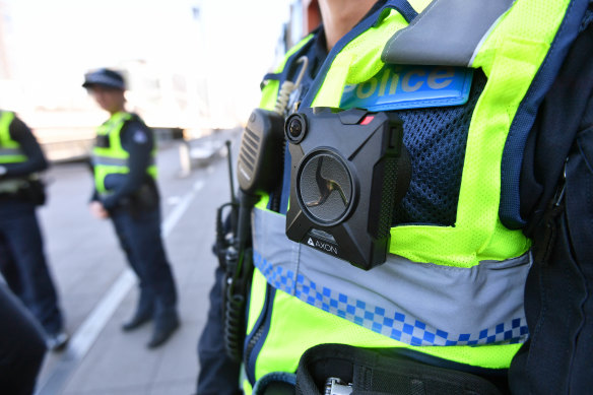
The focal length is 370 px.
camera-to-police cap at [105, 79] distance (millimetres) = 2274
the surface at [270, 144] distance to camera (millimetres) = 830
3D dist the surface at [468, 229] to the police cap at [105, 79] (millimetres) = 2355
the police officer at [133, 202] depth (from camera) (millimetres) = 2318
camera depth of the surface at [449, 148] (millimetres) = 635
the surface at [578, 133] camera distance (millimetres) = 572
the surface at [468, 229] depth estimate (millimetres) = 610
